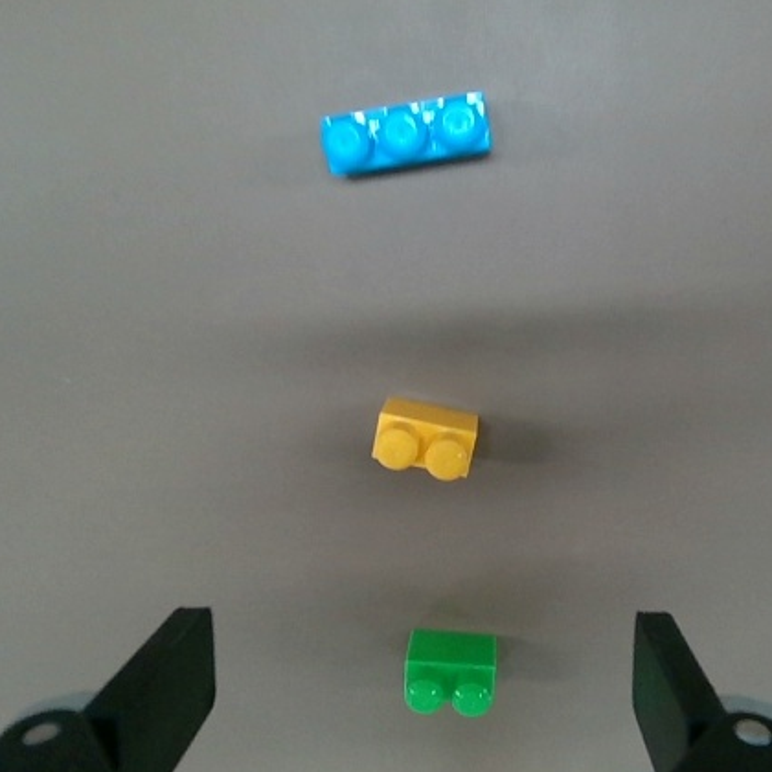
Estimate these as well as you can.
camera to the yellow block seen at (420,436) distance pls
[inches]
approx. 17.7 inches
Planning a pinch grasp on the yellow block seen at (420,436): how wide is it? [inches]
approx. 2.4 inches
Find the true width of the blue three-stud brick seen at (440,129). [inches]
approx. 1.3 inches
